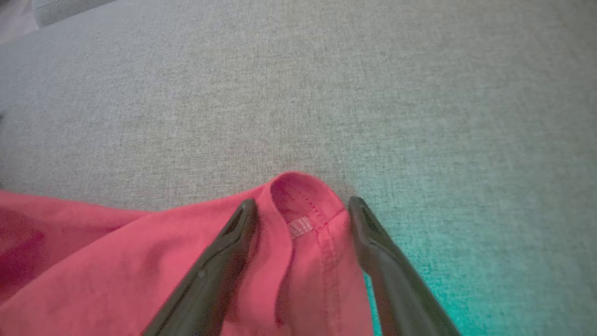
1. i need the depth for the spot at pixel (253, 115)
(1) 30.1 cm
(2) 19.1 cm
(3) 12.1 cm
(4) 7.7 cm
3
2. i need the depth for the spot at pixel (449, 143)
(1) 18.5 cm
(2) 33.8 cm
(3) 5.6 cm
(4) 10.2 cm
4
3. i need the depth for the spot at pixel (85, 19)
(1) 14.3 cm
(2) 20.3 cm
2
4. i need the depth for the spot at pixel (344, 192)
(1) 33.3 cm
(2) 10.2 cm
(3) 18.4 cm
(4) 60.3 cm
2
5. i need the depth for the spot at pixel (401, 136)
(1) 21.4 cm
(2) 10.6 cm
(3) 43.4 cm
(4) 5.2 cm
2
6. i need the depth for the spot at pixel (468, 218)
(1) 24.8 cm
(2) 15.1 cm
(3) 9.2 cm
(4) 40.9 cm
3
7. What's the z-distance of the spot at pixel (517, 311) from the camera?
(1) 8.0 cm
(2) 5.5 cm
1
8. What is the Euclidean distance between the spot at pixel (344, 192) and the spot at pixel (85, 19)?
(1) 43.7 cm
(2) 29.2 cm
2
